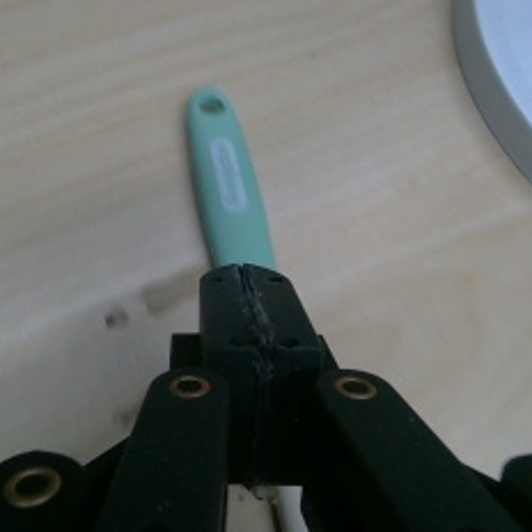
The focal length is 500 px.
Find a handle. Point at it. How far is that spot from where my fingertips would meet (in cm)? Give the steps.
Where the fingertips would meet: pixel (239, 308), depth ~ 11.4 cm
Handle: pixel (225, 182), depth ~ 14.5 cm
Forward = object depth - fingertip depth = 14.5 - 11.4 = 3.1 cm
Right of the fingertips ~ -0.1 cm
Down from the fingertips ~ -3.5 cm
Distance = sqrt(forward**2 + right**2 + down**2) = sqrt(3.1**2 + (-0.1)**2 + (-3.5)**2) = 4.7 cm
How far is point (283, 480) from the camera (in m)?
0.081
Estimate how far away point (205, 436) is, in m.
0.062
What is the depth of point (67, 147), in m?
0.152
